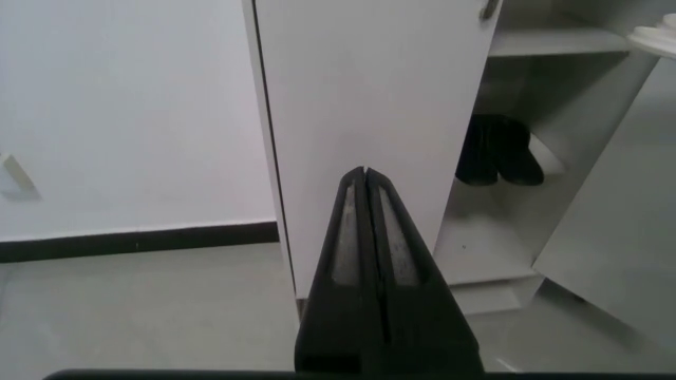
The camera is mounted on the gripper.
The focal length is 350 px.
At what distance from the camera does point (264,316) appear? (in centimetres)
Approx. 71.4 centimetres.

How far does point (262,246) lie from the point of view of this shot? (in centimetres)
Approx. 83.6 centimetres.

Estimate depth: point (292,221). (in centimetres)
Approx. 45.4 centimetres.

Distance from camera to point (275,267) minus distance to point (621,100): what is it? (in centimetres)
Approx. 34.9 centimetres.

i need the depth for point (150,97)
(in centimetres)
Approx. 59.8 centimetres.

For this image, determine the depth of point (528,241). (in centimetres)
Approx. 66.9 centimetres.

